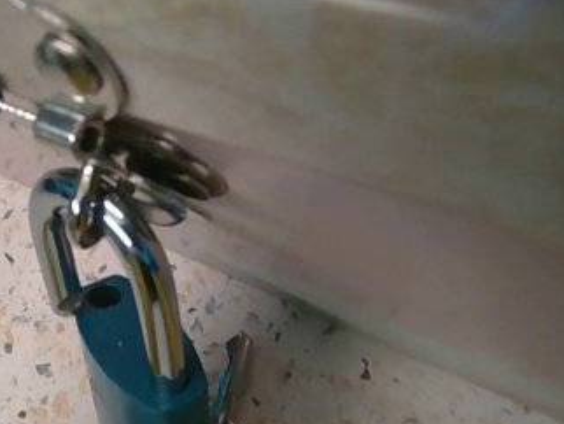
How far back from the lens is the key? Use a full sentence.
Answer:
The z-distance from the camera to the key is 11.1 centimeters.
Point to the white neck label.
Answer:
The camera can't see the white neck label from here.
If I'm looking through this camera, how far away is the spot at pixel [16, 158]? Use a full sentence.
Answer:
The camera sees the spot at pixel [16, 158] at a depth of 11.5 centimeters.
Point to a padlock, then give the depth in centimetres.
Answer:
[148, 410], 7.5 centimeters
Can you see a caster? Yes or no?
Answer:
no
